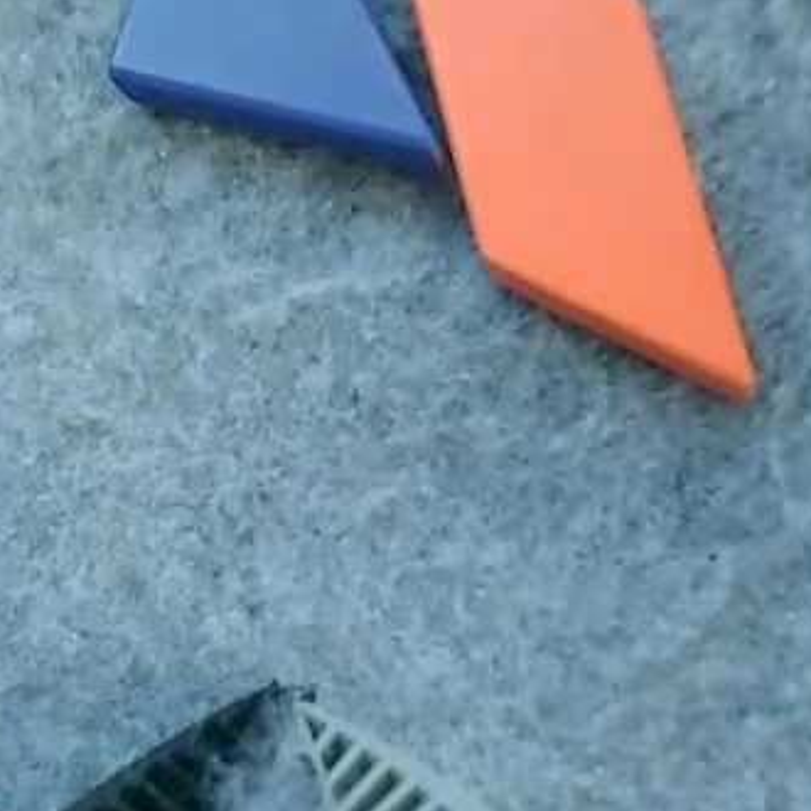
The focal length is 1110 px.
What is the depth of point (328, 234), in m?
0.145
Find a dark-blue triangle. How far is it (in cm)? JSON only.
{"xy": [264, 43], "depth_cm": 13.9}
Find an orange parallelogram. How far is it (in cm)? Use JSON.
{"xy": [564, 126], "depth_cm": 12.8}
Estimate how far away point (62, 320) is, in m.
0.155
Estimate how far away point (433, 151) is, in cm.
13.3
